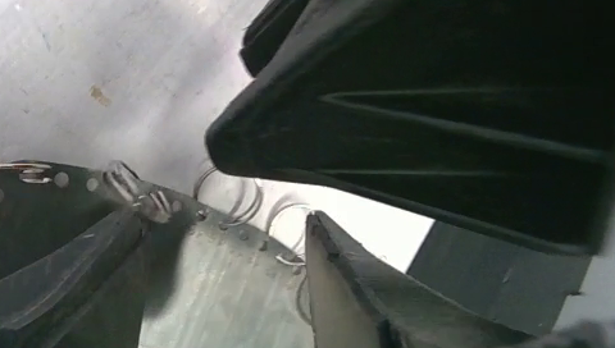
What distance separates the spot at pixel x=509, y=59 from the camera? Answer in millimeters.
89
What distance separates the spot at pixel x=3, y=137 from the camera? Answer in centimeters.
14.3
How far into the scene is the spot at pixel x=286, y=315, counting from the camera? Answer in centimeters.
21.4
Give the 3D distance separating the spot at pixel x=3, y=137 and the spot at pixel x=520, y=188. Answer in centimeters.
12.8
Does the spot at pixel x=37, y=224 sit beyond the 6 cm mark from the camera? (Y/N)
Y
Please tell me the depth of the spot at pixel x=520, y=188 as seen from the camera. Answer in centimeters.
10.7
